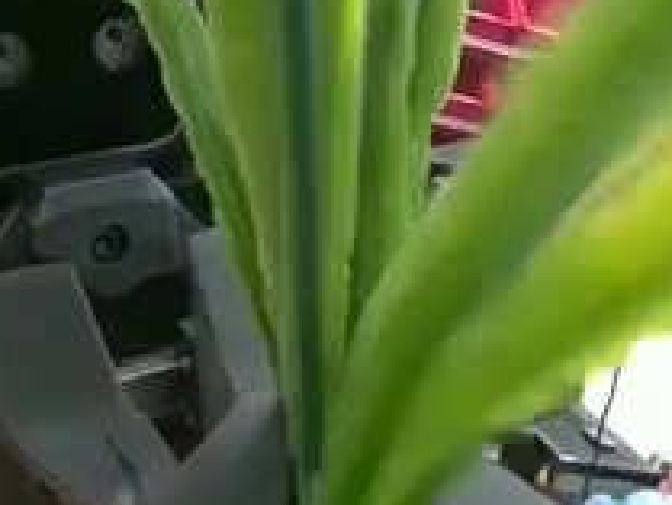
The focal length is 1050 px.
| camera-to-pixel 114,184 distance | 17.2 centimeters |
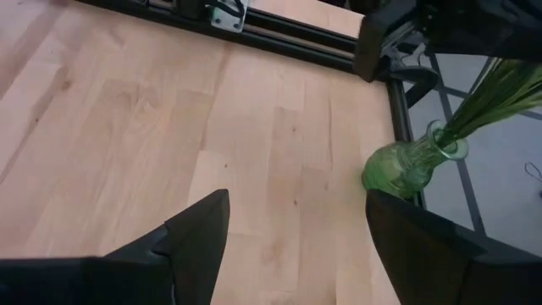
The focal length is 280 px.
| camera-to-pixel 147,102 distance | 36.5 centimeters |
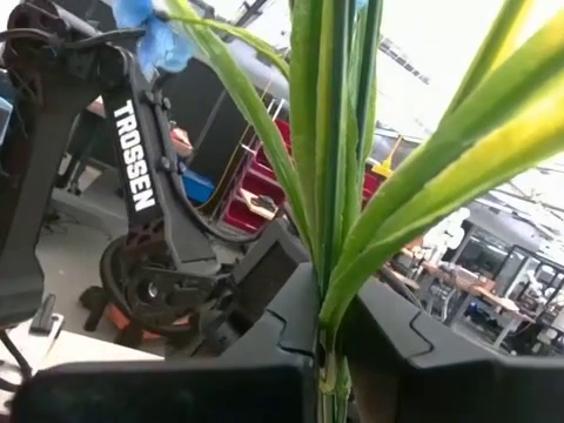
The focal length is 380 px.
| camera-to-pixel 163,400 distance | 3.5 centimeters |
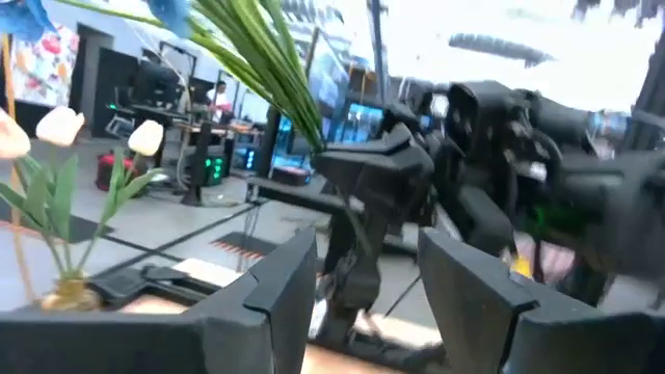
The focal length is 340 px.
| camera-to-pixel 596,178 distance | 22.3 centimeters |
